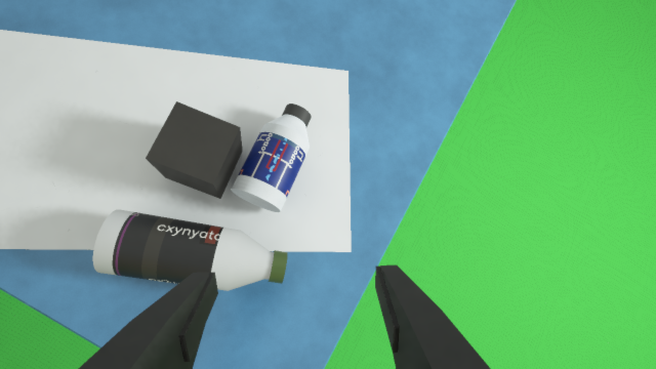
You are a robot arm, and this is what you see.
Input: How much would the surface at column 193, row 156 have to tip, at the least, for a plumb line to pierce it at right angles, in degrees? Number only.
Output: 0
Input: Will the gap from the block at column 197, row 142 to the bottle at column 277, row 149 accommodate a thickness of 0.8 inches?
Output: no
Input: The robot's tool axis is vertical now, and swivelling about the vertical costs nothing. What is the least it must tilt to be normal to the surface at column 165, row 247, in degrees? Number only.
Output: 3
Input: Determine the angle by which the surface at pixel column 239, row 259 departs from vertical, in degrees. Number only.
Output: 64
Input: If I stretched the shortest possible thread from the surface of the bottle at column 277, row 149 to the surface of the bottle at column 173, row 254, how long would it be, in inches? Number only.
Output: 1.3
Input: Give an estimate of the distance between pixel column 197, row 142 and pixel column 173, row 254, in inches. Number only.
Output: 3.9
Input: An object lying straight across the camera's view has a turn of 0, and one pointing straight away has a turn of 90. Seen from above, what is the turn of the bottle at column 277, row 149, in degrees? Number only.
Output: 68
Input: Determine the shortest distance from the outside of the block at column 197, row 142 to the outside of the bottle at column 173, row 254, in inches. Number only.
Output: 1.2
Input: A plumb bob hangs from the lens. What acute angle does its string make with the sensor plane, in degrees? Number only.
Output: 72
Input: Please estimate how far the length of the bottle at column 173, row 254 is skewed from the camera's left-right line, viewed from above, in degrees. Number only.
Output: 9
